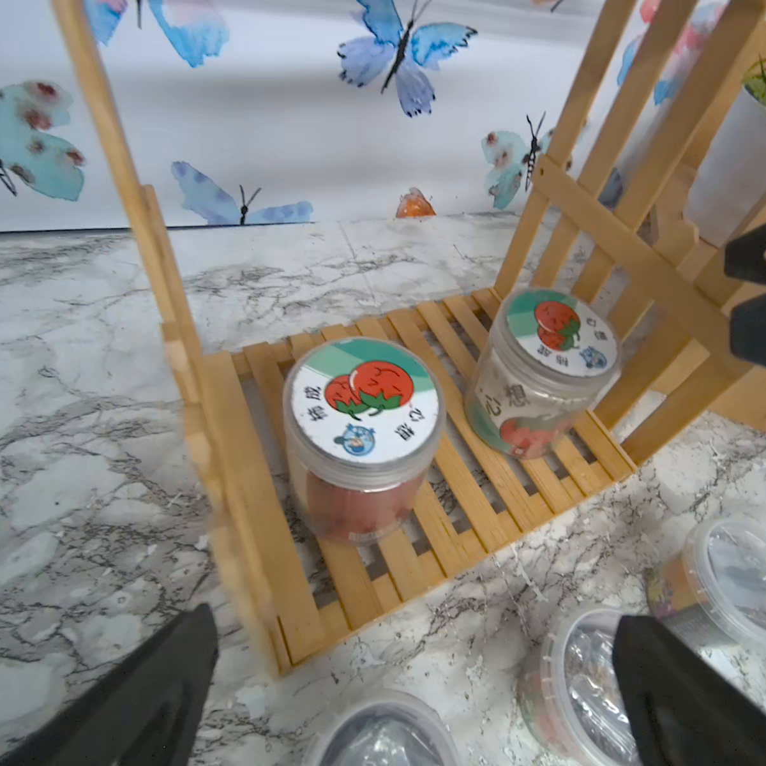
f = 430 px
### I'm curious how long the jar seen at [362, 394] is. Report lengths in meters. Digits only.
0.111

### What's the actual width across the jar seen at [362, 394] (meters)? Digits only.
0.076

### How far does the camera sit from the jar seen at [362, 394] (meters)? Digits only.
0.219

